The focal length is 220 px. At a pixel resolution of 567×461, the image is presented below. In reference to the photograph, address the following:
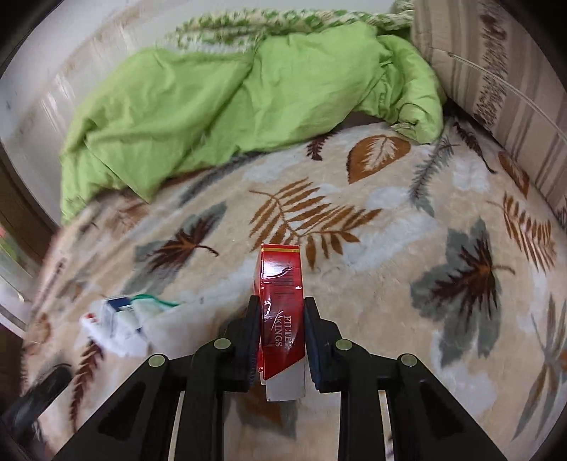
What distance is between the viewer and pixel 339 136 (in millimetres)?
375

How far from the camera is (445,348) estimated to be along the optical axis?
0.129 metres

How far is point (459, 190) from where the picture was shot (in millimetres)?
225

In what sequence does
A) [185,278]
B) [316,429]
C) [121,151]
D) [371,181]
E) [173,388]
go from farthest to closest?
[121,151] > [371,181] > [185,278] > [316,429] > [173,388]

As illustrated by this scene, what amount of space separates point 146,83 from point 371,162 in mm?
448

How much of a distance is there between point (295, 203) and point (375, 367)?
0.758 ft

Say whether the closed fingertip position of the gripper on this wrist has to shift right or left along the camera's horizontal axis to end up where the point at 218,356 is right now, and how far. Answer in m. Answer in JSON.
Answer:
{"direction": "left", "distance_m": 0.023}

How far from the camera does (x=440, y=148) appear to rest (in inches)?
11.12

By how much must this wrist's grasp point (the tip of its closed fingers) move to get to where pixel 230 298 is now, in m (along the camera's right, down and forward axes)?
(-0.050, 0.017, 0.082)

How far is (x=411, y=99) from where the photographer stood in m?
0.281

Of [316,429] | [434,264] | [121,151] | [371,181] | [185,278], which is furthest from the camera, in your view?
[121,151]

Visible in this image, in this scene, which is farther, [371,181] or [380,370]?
[371,181]

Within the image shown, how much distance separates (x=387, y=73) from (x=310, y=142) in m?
0.266

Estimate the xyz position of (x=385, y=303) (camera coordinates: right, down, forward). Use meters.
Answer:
(0.093, 0.052, 0.171)

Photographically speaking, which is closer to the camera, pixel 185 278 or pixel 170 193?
pixel 185 278

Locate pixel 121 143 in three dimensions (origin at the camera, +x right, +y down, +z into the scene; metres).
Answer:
(-0.306, -0.196, 0.302)

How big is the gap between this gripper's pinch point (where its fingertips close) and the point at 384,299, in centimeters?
10.3

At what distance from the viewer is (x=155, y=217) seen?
327 mm

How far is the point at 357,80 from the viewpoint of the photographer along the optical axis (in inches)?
11.95

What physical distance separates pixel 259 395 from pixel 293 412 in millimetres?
32

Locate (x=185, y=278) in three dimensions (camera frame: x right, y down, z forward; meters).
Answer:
(-0.113, 0.040, 0.240)

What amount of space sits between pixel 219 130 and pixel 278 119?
116mm

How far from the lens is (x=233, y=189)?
32.5cm

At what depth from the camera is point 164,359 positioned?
0.210ft

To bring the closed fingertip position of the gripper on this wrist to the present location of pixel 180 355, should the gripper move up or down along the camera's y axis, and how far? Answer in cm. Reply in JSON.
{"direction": "down", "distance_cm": 4.9}

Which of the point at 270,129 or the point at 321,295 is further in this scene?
the point at 270,129

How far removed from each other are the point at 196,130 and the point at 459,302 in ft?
1.502
